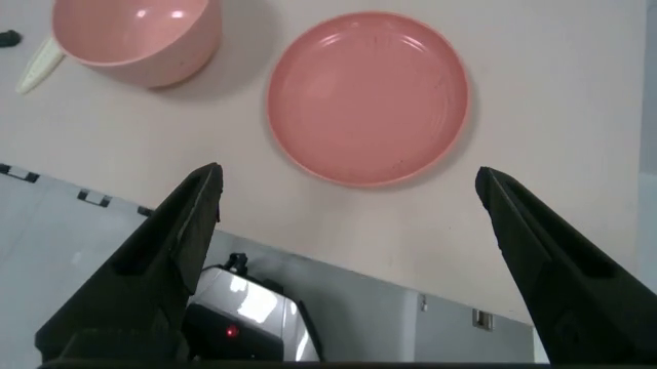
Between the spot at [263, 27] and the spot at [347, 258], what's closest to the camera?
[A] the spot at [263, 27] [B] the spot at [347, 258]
B

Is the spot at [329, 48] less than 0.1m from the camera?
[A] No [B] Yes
A

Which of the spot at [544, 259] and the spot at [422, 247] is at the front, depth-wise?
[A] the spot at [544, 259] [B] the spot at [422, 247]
A

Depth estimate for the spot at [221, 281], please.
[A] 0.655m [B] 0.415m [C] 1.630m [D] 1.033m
D

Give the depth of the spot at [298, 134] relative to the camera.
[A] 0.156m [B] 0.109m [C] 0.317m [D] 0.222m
C

